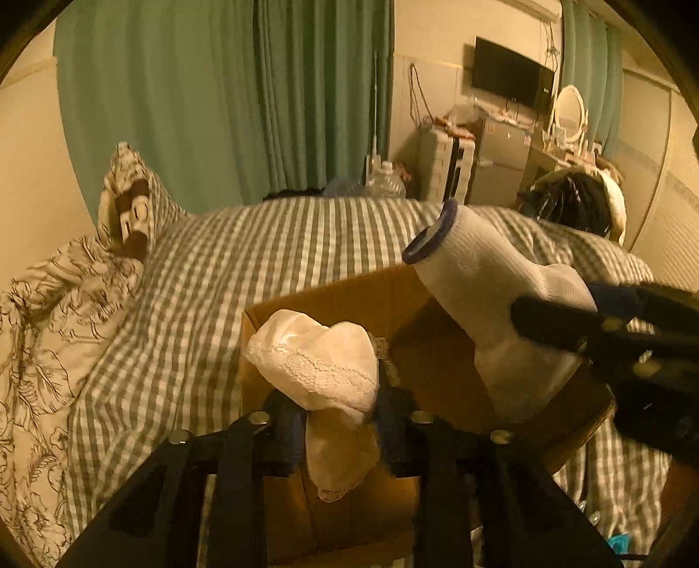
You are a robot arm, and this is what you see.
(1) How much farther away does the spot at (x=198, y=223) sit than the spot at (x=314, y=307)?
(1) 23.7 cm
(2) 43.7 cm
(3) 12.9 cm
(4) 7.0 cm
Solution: 1
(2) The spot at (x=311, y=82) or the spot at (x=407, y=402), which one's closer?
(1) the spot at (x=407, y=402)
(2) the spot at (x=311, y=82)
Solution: 1
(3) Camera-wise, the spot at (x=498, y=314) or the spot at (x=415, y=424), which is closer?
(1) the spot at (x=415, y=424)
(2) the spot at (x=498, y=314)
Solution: 1
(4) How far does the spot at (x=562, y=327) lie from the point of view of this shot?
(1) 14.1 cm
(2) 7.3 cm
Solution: 2
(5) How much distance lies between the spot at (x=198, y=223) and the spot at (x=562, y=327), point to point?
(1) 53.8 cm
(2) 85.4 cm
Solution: 1
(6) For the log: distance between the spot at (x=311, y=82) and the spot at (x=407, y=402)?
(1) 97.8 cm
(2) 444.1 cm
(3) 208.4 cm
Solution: 3
